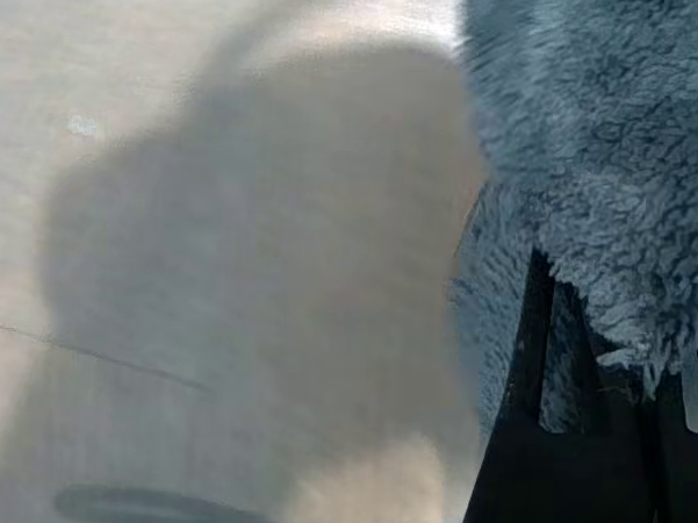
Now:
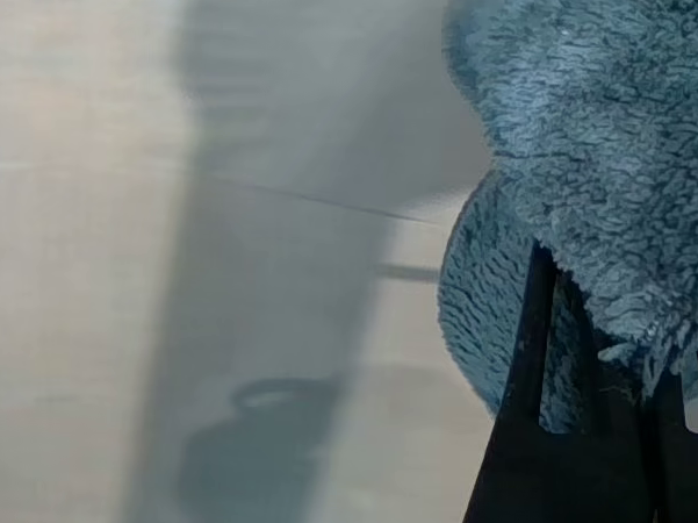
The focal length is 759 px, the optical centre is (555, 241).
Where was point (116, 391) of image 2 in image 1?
out of view
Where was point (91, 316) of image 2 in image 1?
out of view
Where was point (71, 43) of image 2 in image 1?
out of view
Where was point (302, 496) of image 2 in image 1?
out of view
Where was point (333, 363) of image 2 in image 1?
out of view
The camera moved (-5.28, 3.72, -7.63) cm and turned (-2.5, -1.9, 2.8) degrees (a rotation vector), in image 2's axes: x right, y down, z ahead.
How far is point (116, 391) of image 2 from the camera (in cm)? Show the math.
In image 1: out of view, so can't triangulate
Estimated depth ≈ 35.2 cm
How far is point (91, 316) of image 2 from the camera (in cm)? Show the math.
In image 1: out of view, so can't triangulate
Estimated depth ≈ 34.1 cm
